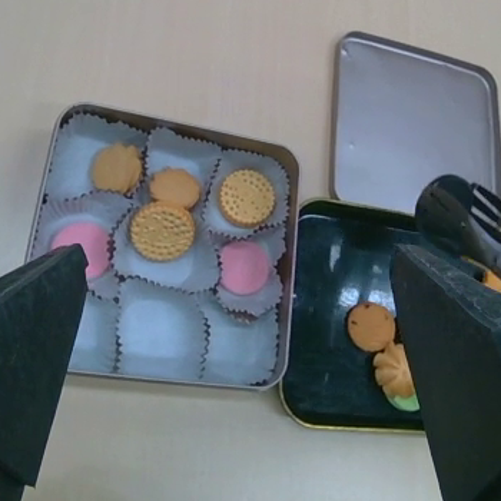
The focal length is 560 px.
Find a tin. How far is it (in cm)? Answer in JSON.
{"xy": [63, 129], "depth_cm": 40.9}
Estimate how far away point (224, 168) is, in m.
0.45
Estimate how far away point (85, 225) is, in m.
0.41
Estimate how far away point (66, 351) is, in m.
0.14
